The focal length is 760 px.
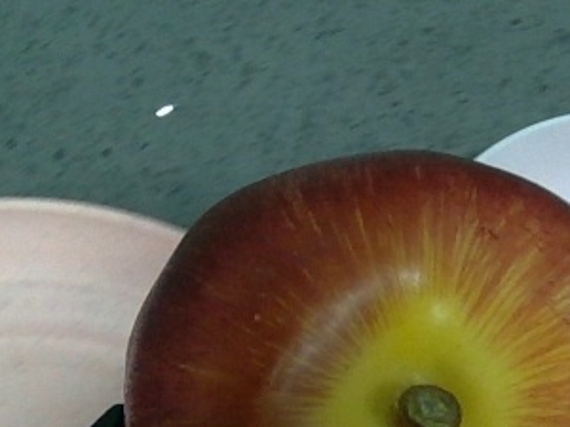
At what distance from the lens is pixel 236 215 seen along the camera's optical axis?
0.09 m

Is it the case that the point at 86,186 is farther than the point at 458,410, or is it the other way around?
the point at 86,186

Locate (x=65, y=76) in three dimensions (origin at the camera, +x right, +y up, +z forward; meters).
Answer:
(-0.069, 0.042, 0.248)

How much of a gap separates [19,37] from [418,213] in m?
0.20

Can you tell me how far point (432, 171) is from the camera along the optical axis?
0.09 m

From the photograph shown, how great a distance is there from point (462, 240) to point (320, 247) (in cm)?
1.6

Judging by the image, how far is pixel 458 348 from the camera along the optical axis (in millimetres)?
82

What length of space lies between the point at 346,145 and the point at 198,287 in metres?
0.16

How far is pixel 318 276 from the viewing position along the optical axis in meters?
0.09

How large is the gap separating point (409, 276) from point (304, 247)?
0.040ft

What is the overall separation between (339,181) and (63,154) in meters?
0.16

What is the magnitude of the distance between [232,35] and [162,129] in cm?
4.2

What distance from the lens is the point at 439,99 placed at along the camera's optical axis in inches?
9.78

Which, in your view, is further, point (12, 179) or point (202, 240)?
point (12, 179)

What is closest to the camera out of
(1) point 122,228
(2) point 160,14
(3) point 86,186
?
(1) point 122,228

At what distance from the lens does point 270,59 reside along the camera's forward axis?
25.3cm

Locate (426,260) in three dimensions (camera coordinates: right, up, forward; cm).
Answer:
(1.6, -0.5, 8.5)

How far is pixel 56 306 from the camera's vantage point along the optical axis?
0.20 metres

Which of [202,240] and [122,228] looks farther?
[122,228]

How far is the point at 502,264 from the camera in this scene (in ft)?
0.28

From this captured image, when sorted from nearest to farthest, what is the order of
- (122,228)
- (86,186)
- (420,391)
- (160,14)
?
(420,391) → (122,228) → (86,186) → (160,14)

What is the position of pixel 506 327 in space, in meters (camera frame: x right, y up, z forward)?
(0.025, -0.013, 0.082)

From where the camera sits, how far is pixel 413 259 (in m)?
0.09
